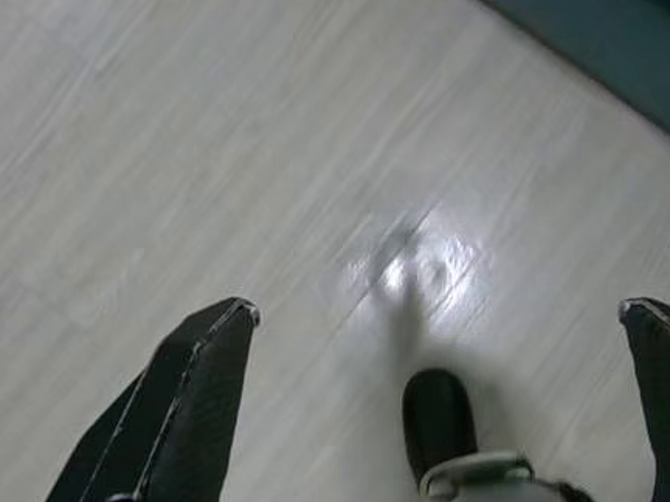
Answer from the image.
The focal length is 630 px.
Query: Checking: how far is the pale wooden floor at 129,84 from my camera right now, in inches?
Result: Approximately 28.4 in.
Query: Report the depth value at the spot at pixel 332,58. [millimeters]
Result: It's roughly 682 mm from the lens.
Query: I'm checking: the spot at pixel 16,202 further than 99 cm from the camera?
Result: no
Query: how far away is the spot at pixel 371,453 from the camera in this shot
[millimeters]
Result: Estimated at 642 mm.
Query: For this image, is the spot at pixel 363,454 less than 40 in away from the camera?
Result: yes
